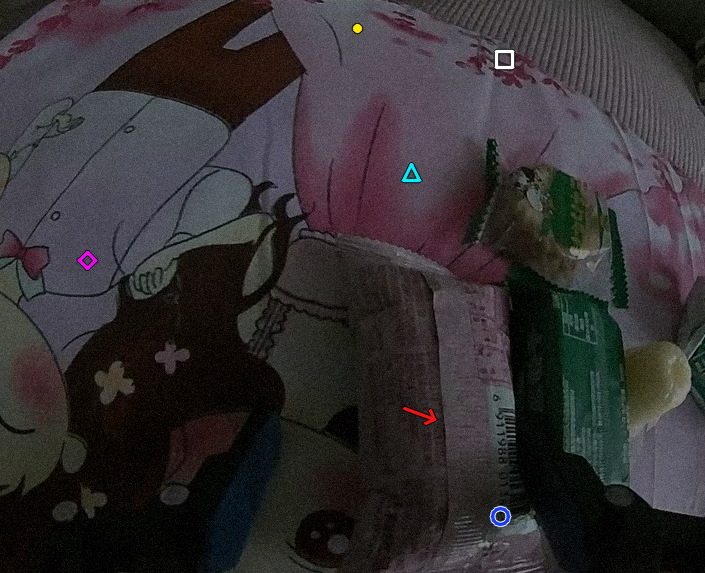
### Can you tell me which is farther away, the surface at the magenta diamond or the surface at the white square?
surface at the white square

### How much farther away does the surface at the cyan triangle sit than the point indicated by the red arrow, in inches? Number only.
2.6

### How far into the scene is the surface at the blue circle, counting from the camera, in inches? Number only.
3.2

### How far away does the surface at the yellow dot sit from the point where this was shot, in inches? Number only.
7.8

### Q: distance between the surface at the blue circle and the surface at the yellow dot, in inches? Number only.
9.5

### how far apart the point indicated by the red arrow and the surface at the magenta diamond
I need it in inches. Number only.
4.7

